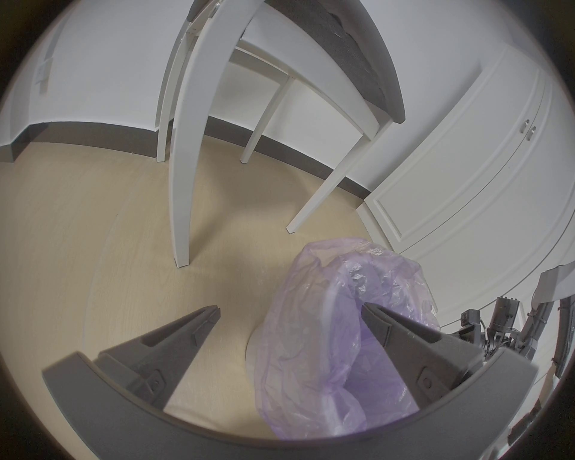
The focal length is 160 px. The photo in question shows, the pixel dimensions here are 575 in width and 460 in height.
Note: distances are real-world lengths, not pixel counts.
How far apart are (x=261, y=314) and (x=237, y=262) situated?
5.18 inches

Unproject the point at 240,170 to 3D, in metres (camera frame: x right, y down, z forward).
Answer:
(-0.183, -0.239, 0.573)

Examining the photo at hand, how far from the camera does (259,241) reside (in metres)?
0.423

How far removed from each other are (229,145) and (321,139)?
474 millimetres

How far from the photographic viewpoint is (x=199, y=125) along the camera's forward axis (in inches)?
4.03

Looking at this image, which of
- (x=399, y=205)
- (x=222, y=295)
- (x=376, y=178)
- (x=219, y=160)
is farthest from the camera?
(x=376, y=178)

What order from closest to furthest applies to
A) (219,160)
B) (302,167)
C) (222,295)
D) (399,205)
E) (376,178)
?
1. (222,295)
2. (219,160)
3. (399,205)
4. (302,167)
5. (376,178)

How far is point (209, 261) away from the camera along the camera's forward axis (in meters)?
0.316

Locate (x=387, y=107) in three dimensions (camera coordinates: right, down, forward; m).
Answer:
(0.180, -0.222, 0.199)

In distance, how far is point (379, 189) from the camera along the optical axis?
810 millimetres

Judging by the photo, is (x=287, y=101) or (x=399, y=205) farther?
(x=399, y=205)

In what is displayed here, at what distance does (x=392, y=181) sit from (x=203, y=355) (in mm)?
1039

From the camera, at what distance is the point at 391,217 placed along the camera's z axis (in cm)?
73.0

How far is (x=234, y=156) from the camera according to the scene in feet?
2.008

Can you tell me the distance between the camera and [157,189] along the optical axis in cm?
33.5

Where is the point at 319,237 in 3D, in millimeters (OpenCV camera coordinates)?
(126, 25, 591)

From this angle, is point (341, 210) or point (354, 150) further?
point (341, 210)

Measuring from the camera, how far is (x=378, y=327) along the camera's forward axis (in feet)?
0.233

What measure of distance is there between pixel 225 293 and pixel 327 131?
848 millimetres

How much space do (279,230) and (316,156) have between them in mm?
583

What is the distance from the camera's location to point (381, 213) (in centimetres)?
78.3

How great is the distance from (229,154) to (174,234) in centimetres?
53.4

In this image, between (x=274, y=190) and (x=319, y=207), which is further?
(x=319, y=207)
